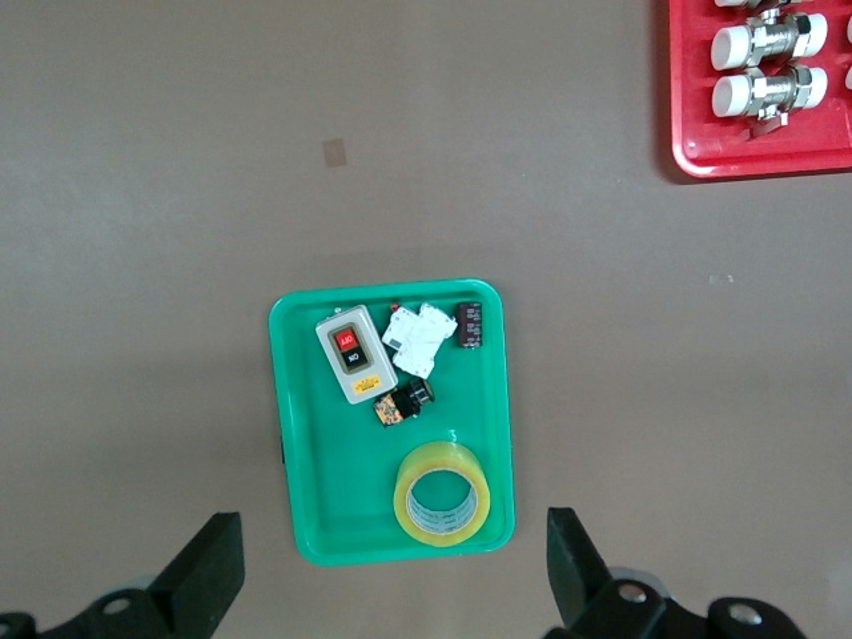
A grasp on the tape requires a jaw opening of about 10.8cm.
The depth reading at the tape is 60.7cm.
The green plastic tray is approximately 26.5cm in width.
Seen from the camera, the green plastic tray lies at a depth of 63.1cm.
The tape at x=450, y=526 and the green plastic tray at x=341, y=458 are 15.4cm apart.
